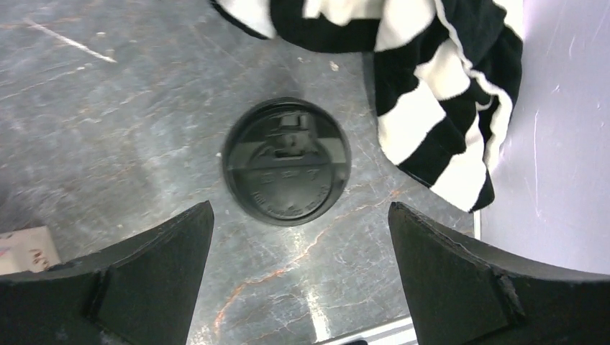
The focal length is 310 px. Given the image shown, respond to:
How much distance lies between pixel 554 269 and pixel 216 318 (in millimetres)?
359

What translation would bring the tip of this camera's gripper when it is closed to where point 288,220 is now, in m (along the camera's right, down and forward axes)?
(-0.009, 0.016, 0.067)

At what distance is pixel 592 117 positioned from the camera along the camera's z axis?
27.3 centimetres

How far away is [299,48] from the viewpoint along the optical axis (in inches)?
11.74

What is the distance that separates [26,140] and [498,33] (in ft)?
1.496

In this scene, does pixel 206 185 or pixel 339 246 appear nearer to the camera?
pixel 206 185

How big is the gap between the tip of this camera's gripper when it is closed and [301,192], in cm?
6.3

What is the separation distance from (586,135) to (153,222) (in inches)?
16.60

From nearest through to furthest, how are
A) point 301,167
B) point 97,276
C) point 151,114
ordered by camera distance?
point 97,276 < point 301,167 < point 151,114

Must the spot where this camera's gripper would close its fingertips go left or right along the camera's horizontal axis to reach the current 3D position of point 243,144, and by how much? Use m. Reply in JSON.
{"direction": "left", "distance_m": 0.036}

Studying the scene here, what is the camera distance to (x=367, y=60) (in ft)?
1.028

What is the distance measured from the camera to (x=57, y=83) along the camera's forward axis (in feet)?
0.882

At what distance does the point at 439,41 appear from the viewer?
0.278 meters

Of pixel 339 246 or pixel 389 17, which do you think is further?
pixel 339 246

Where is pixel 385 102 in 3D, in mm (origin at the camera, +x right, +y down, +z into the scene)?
(79, -68, 298)

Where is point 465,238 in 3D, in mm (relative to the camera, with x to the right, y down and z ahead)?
(51, 20, 97)

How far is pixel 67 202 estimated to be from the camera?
29.6cm

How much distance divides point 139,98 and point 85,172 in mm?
88

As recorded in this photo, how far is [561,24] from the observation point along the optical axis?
10.97 inches

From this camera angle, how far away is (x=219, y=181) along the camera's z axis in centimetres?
31.8

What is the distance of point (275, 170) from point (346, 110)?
14.8 centimetres

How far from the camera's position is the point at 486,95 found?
33.3 cm

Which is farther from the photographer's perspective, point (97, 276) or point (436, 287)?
point (436, 287)

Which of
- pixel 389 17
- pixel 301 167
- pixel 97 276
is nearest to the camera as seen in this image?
pixel 97 276

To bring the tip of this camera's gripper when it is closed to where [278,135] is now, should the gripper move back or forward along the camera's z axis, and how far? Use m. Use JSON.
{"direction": "forward", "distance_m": 0.048}

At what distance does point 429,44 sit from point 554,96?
14.2 centimetres

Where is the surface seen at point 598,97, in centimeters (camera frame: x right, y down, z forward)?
(25.2, -6.5, 26.4)
